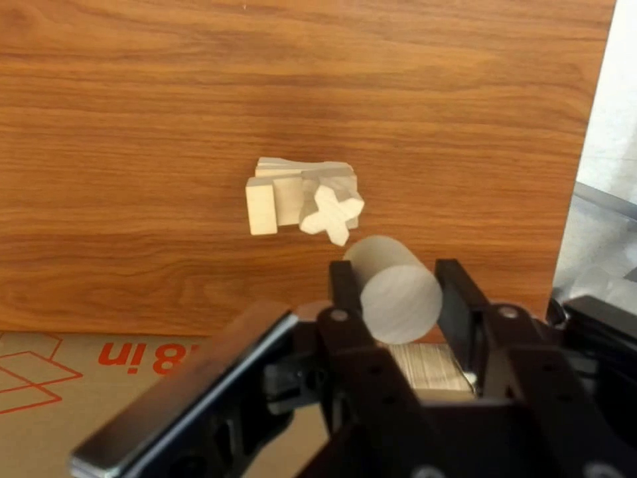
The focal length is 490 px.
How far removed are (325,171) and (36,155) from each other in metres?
0.20

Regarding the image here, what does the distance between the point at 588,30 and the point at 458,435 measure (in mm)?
331

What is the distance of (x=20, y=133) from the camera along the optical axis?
325mm

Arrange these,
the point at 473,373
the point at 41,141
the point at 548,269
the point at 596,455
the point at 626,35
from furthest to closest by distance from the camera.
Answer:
the point at 626,35
the point at 548,269
the point at 41,141
the point at 473,373
the point at 596,455

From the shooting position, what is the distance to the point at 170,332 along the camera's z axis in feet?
1.23

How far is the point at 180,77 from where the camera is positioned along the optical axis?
1.050 feet

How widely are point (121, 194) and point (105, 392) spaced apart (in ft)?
0.45

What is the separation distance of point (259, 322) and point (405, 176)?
0.25 metres

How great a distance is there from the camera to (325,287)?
37.0cm

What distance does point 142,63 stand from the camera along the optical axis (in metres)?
0.32

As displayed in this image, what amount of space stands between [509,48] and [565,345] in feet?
0.86

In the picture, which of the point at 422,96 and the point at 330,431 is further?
the point at 422,96

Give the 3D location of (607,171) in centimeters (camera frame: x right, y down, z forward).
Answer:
(68.9, -16.1, 116.2)

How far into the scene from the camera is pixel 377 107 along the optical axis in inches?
13.09

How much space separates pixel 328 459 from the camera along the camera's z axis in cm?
8.3

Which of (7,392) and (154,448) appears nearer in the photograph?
(154,448)

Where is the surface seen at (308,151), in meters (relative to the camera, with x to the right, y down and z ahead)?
(-0.007, -0.061, 0.339)

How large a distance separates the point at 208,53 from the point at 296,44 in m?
0.06

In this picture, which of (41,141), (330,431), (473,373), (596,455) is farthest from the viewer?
(41,141)

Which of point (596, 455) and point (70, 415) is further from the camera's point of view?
point (70, 415)

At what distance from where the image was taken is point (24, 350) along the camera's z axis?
1.189 ft

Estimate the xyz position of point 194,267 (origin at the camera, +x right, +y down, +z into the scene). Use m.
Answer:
(-0.091, 0.021, 0.360)

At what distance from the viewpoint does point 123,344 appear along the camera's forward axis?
1.215 ft
